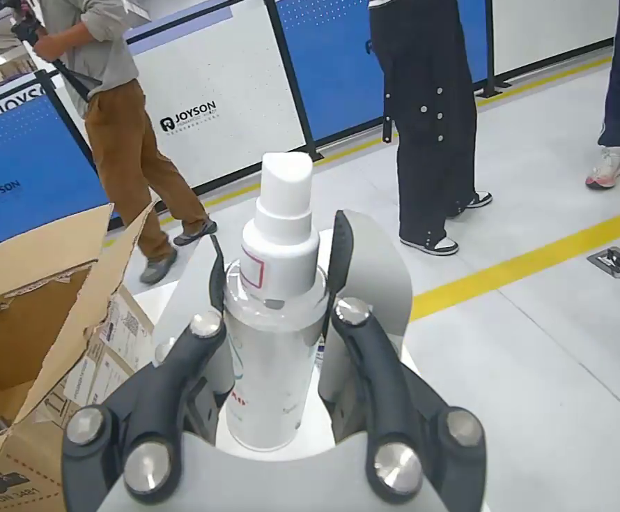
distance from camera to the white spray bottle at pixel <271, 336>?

about 10.7 centimetres

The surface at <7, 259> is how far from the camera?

about 45.3 centimetres

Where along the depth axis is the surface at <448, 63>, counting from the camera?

about 93.5 centimetres

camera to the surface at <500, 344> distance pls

about 106.0 centimetres

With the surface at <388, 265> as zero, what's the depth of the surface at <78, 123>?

about 194.4 centimetres

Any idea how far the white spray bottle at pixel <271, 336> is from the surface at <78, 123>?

about 262.3 centimetres

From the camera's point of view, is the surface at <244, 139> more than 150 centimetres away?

yes

